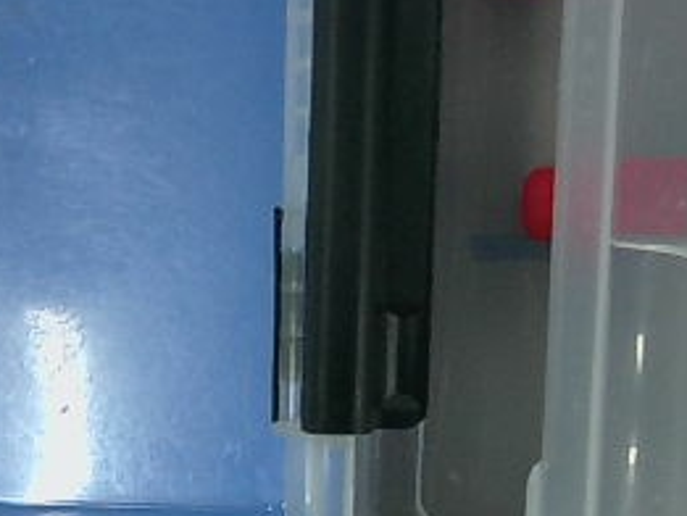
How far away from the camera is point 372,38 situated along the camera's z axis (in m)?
0.29

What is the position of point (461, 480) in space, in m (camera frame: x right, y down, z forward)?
(0.046, 0.087, 0.469)

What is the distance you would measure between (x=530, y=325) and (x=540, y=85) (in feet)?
0.29

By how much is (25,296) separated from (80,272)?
0.02 m

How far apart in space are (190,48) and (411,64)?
0.596 ft

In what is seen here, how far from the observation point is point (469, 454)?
18.44 inches

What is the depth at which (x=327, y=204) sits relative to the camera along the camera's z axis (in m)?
0.29

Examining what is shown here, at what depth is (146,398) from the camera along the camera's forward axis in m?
0.47

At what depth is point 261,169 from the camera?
46.3 cm

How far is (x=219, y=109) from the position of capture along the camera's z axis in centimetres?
46.2

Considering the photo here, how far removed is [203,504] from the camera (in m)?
0.47

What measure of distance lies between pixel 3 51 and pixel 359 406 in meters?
0.24

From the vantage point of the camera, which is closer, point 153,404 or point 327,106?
point 327,106

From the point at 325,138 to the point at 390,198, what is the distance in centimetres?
2.1

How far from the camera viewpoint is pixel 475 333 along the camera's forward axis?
0.47m

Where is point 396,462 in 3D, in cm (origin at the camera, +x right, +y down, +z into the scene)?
(2.0, 7.9, 46.8)

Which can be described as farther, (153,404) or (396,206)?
(153,404)

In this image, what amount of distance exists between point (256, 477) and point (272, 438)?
0.02 m

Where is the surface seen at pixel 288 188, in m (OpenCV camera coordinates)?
(-0.014, -0.017, 0.304)

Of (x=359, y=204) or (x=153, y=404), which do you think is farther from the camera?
(x=153, y=404)

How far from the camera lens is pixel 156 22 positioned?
461 mm
